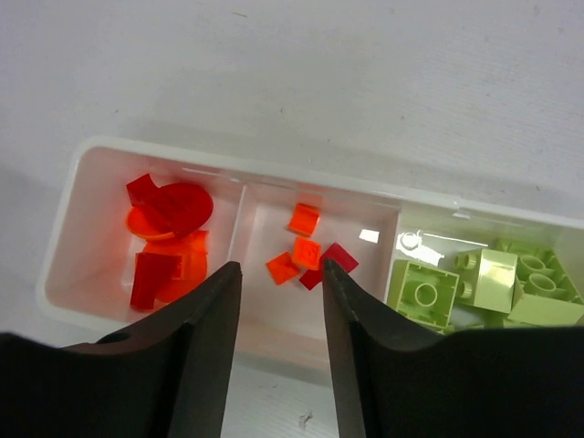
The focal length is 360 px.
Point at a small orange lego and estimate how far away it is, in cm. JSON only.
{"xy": [307, 250], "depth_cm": 21.5}
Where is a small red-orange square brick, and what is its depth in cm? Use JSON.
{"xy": [283, 269], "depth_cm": 22.7}
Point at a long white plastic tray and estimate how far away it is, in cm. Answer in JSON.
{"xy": [376, 219], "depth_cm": 21.9}
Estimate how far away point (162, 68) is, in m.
0.261
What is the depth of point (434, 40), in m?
0.245
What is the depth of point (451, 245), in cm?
22.1
